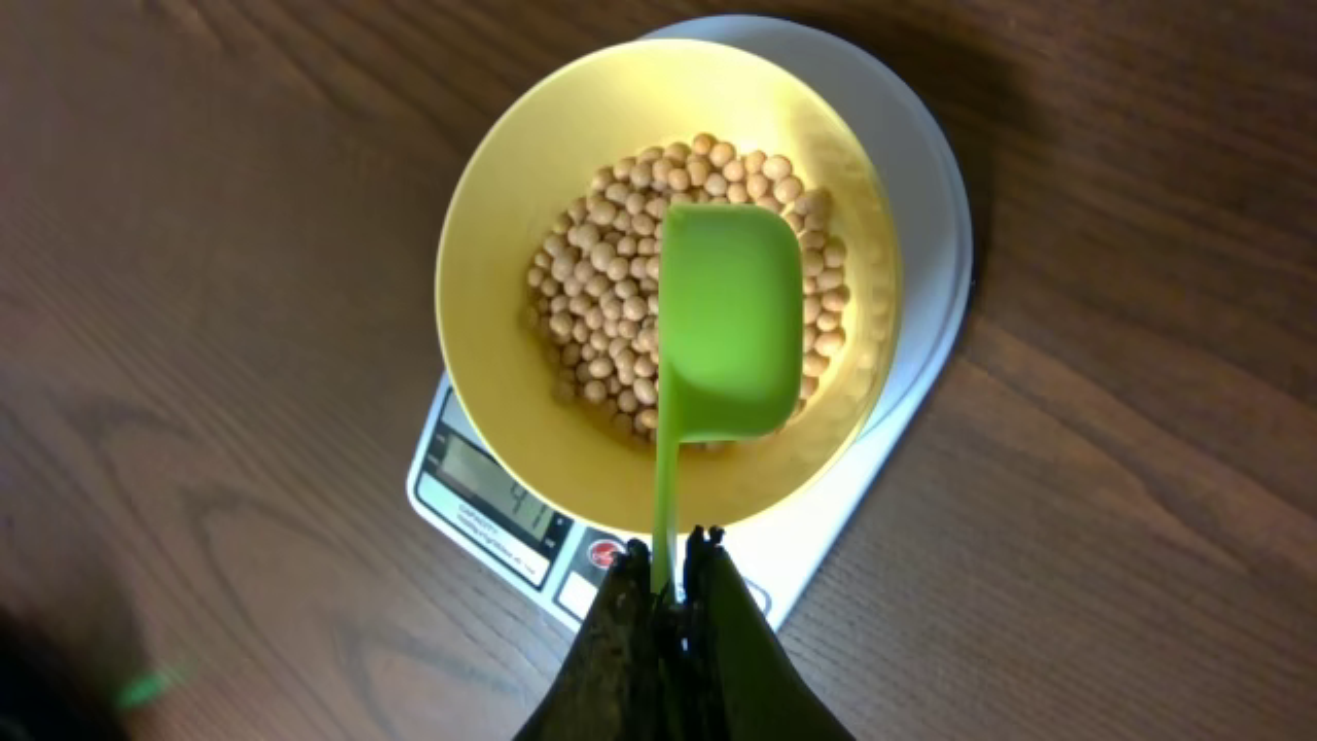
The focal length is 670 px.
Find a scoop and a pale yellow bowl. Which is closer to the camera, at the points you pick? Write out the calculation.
Scoop: pixel (729, 297), depth ≈ 10.7 cm
Pale yellow bowl: pixel (647, 93), depth ≈ 17.2 cm
Comparison: 10.7 < 17.2
Closer to the camera: scoop
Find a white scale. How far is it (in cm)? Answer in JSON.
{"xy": [542, 548], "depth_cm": 24.9}
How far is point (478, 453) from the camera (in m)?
0.254
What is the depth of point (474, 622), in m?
0.282
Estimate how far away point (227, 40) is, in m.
0.310
